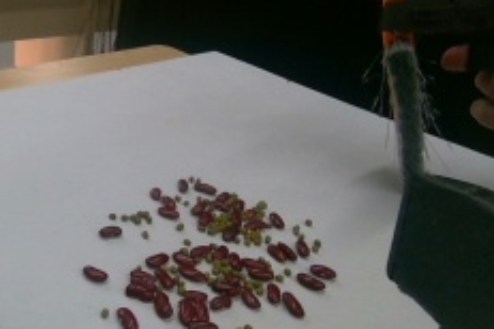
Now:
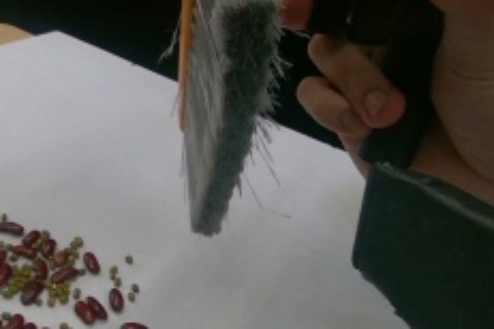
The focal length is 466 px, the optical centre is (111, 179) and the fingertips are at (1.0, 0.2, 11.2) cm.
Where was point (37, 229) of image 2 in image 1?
[227, 191]
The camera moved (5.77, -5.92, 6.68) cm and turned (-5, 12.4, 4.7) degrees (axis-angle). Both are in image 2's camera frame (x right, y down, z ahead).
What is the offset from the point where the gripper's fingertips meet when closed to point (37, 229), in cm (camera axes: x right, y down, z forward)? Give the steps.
In image 1: (227, 191)
Lens distortion: small
Corrected for the turn = (227, 191) rotated by (5, -12.4, -4.7) degrees = (123, 145)
Disparity in x = 123 - 37 = 86 px
Pixels from centre = 123 - 111 = 12 px
Depth = (focal length * move right - pixels from centre * move ahead) / disparity = (466 * 5.77 - 12 * 6.68) / 86 = (2688.82 - 80.16) / 86 = 2608.66 / 86 = 30.3 cm
Right of the camera = (x - centre x) * depth / focal length = (37 - 111) * 30.3 / 466 = -4.8 cm
Down from the camera = (y - centre y) * depth / focal length = (229 - 179) * 30.3 / 466 = 3.3 cm
Offset = (right, down, depth) - fingertips = (-4.8, 3.3, 30.3) - (1.0, 0.2, 11.2) = (-5.8, 3.1, 19.1) cm
Is that point where the fingertips would close? no
